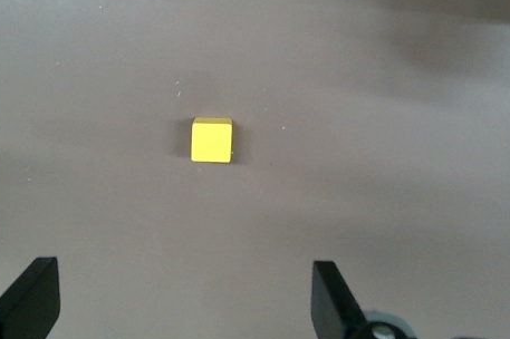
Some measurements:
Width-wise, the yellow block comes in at 4.8cm.
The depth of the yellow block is 53.8cm.
